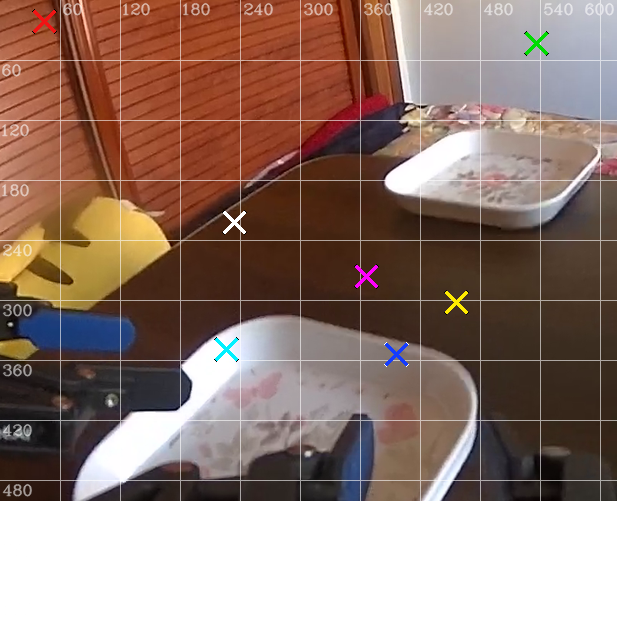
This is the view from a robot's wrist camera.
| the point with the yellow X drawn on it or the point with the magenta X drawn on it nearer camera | point with the yellow X drawn on it |
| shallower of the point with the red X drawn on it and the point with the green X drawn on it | point with the red X drawn on it |
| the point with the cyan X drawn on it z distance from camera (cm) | 29 |
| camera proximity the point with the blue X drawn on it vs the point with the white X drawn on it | point with the blue X drawn on it |
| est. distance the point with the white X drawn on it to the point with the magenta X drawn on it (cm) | 17 |
